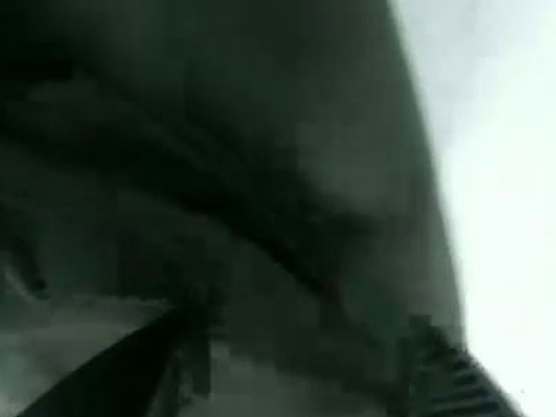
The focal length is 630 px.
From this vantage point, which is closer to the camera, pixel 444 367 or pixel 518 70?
pixel 444 367

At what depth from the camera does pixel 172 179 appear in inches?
5.02

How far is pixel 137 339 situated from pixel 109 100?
4.8 centimetres

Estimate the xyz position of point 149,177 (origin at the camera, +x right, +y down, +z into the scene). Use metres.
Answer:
(-0.026, -0.006, 0.126)

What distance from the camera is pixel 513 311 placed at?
16.8cm

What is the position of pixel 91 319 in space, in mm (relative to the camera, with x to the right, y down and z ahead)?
(-39, 23, 131)

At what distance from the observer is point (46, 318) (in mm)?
129

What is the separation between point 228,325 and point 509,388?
9.0 centimetres

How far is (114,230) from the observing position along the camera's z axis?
0.13 m

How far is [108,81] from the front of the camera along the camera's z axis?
0.411 ft

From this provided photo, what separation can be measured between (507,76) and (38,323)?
11.5 cm

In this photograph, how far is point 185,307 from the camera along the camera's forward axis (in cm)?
12.9

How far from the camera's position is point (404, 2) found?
0.14 m

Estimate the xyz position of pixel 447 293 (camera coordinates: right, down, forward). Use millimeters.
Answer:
(42, 21, 159)

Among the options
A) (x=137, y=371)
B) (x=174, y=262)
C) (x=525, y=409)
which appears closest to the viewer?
(x=137, y=371)

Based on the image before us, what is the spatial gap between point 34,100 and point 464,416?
9.6 cm

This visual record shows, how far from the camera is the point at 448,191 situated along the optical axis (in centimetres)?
15.2

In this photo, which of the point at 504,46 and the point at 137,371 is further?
the point at 504,46

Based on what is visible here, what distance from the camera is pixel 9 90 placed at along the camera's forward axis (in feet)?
0.40

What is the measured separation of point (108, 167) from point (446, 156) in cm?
7.6

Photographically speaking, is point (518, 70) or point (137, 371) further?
point (518, 70)

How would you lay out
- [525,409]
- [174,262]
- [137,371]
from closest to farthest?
[137,371], [174,262], [525,409]

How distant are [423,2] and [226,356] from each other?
0.09 metres
